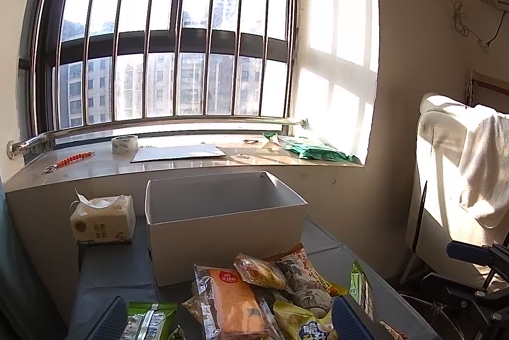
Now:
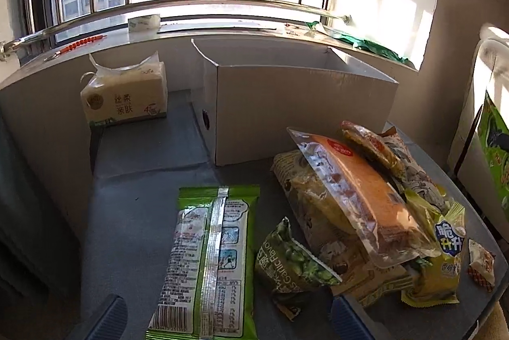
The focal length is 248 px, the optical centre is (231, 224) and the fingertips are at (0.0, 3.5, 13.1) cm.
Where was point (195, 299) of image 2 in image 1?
out of view
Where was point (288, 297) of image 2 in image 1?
out of view
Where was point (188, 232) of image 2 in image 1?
[128, 330]
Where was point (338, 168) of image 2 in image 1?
[214, 294]
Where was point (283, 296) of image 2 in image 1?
out of view
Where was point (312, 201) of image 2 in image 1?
[194, 316]
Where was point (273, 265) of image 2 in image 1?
out of view
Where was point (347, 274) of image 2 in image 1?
out of view
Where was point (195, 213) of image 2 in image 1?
[135, 319]
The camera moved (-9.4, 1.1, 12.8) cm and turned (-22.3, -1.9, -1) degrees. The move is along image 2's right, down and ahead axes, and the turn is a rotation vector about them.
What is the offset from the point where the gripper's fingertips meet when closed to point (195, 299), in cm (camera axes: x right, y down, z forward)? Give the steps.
Same point in image 1: out of view, so can't triangulate
Depth ~ 15.9 cm
Right of the camera ~ -2.4 cm
Down from the camera ~ 5.0 cm
From the fingertips = (right, down, depth) - fingertips = (-2.4, 5.0, 15.9) - (0.0, 3.5, 13.1) = (-2.4, 1.5, 2.8) cm
Is that point where the fingertips would close? no
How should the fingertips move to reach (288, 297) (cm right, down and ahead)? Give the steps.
Same point in image 1: out of view, so can't triangulate
Depth ~ 17.1 cm
Right of the camera ~ 4.1 cm
Down from the camera ~ 5.3 cm
From the fingertips = (right, down, depth) - fingertips = (4.1, 5.3, 17.1) - (0.0, 3.5, 13.1) = (4.1, 1.8, 4.0) cm
Is that point where the fingertips would close? no
